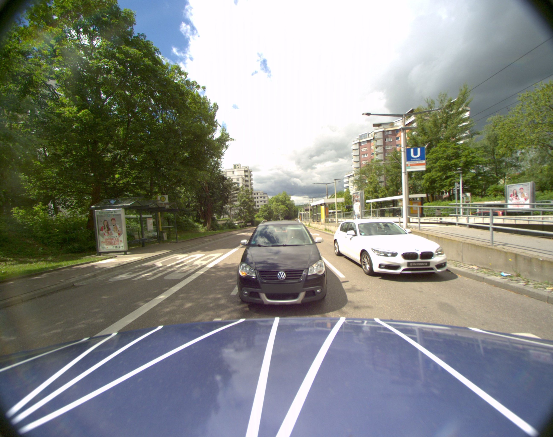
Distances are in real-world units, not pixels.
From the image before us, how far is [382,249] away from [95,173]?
14331 millimetres

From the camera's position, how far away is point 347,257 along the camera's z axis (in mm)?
6304

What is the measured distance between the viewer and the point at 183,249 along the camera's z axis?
36.3ft

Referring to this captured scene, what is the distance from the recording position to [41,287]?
17.1 ft

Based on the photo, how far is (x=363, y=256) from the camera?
16.5ft

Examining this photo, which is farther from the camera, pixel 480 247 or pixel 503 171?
pixel 503 171

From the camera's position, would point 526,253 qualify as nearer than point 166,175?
Yes

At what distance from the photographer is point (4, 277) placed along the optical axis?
20.2ft

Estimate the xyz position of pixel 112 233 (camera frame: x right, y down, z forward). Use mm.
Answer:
(-7750, 587, 9102)

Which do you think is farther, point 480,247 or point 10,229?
point 10,229

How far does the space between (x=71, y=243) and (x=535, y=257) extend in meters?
19.3

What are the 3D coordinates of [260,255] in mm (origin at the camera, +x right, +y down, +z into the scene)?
(-349, 697, 3926)

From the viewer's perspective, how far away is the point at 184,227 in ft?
83.8

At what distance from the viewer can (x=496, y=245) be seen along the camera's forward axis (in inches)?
204

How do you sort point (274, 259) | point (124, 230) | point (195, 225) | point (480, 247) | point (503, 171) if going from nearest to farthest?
point (274, 259) < point (480, 247) < point (124, 230) < point (195, 225) < point (503, 171)

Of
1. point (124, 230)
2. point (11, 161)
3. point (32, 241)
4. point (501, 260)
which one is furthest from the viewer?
point (32, 241)

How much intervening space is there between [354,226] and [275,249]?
3102 millimetres

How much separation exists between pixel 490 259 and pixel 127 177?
68.4 feet

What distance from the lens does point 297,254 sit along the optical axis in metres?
3.86

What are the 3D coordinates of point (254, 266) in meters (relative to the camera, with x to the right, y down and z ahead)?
(-0.40, 0.81, 3.45)

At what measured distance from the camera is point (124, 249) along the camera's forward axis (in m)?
9.16

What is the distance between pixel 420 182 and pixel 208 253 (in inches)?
1830

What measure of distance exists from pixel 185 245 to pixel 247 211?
31.1 metres
